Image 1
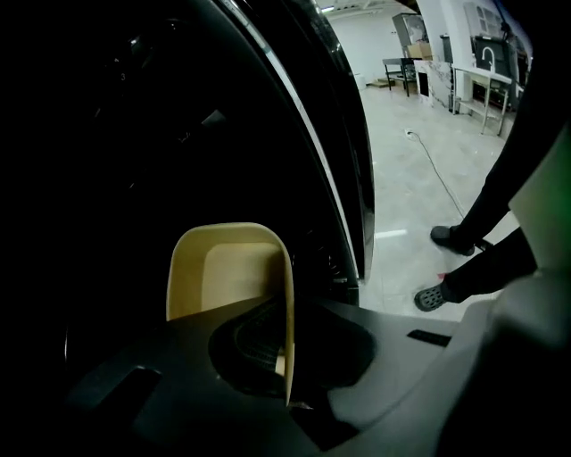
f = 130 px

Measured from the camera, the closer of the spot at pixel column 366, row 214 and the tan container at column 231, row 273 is the tan container at column 231, row 273.
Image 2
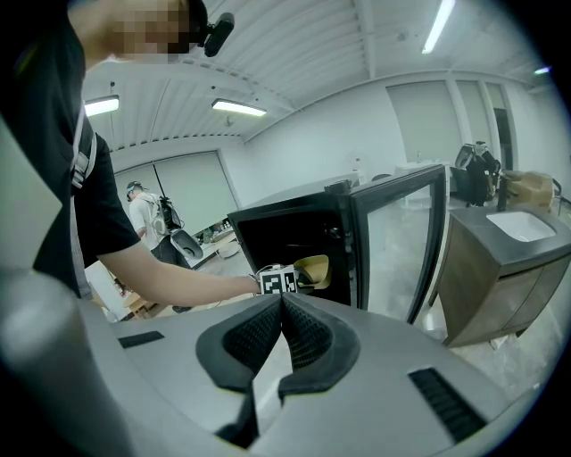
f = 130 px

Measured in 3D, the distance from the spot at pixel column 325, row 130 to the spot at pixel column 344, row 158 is 0.852 metres.
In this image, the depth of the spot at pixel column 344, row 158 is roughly 2.892 metres.
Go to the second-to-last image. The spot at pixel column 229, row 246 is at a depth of 0.142 metres.
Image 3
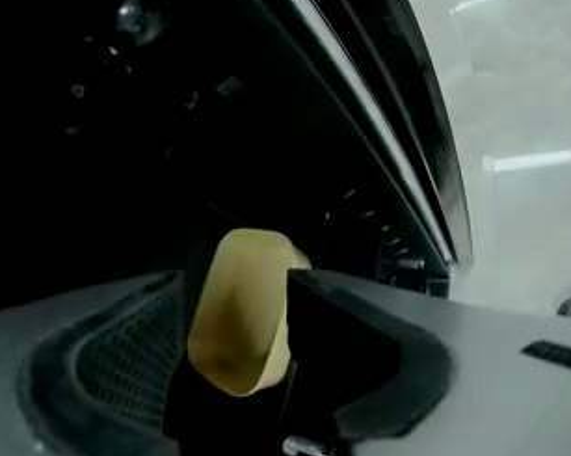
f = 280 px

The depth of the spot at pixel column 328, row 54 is 0.158 metres.
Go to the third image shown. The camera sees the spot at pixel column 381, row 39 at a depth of 0.154 metres.
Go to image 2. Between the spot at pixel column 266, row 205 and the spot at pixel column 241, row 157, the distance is 4.298 metres.
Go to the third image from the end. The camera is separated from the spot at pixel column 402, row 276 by 0.639 metres.
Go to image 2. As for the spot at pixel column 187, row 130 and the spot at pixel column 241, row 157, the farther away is the spot at pixel column 241, row 157.
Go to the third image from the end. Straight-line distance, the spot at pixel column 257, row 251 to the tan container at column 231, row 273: 0.039 metres.
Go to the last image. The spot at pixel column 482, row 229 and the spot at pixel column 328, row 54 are 0.930 metres apart.
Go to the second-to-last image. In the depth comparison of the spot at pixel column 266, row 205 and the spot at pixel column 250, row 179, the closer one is the spot at pixel column 266, row 205.
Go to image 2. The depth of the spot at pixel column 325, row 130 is 2.826 metres.
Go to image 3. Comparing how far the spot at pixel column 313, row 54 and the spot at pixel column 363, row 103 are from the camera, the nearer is the spot at pixel column 313, row 54.
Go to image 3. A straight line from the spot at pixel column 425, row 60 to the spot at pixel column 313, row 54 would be 0.087 metres long.
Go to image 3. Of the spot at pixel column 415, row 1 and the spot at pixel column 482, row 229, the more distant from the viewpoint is the spot at pixel column 415, row 1.
